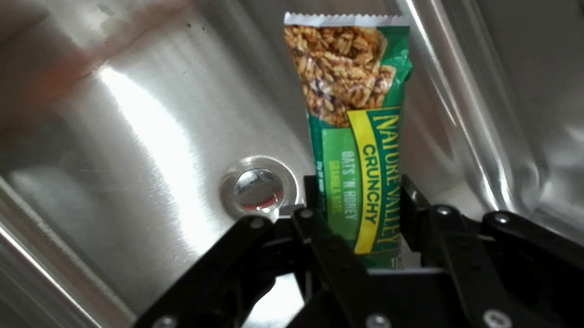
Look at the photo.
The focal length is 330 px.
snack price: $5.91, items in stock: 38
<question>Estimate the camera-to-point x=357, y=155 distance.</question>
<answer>It's roughly 5.6 inches from the lens.</answer>
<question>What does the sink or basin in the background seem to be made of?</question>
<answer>It seems to be made of shiny metal, like stainless steel.</answer>
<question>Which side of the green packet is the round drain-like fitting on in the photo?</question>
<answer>The round fitting is to the left of the green packet.</answer>
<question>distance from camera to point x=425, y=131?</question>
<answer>Looks like 11.0 inches.</answer>
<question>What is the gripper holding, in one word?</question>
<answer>Bar</answer>
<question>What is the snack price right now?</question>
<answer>The snack price is $5.91.</answer>
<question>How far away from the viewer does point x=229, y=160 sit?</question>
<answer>It's roughly 11.0 inches from the lens.</answer>
